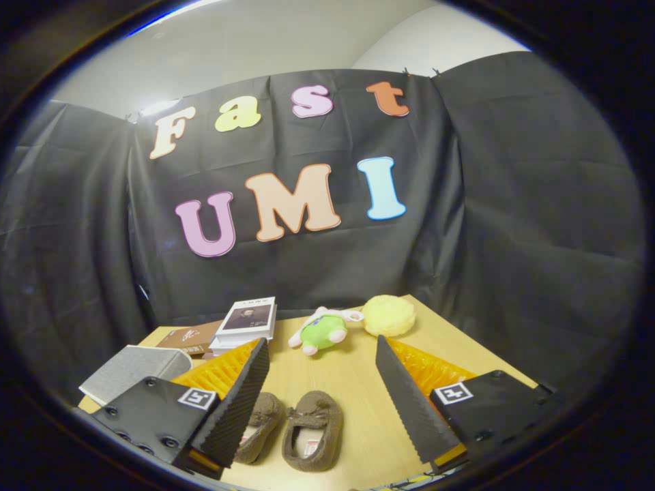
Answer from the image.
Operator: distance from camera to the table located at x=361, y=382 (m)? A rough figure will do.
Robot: 0.42
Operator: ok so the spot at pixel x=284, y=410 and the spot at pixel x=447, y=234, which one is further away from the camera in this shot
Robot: spot at pixel x=447, y=234
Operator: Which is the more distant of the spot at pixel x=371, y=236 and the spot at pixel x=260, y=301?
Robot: spot at pixel x=371, y=236
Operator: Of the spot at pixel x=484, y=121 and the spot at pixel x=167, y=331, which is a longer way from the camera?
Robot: spot at pixel x=167, y=331
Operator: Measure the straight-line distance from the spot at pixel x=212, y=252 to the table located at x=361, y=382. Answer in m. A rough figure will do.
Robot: 0.89
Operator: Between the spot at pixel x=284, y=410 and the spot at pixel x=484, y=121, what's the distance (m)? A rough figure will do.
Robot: 1.24
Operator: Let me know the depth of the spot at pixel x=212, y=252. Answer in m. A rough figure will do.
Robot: 0.97
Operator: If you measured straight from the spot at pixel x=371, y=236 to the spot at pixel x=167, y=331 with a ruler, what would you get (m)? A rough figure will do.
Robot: 1.09
